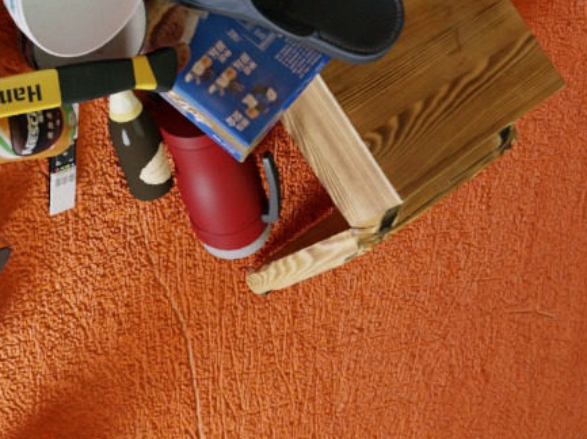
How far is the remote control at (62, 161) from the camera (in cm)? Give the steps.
Edge pixels: (64, 107), (61, 212)
Actual size across the line of sight ≈ 9.7 cm
Apparent size = √((64 - 61)² + (212 - 107)²) = 105 px
Focal length ≈ 1240 px
Depth = focal length × actual size / apparent size = 1240 × 9.7 / 105 = 114.6 cm
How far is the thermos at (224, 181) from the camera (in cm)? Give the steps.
Edge pixels: (167, 102), (217, 257)
Actual size across the line of sight ≈ 16.4 cm
Apparent size = √((217 - 167)² + (257 - 102)²) = 163 px
Depth = focal length × actual size / apparent size = 1240 × 16.4 / 163 = 124.8 cm
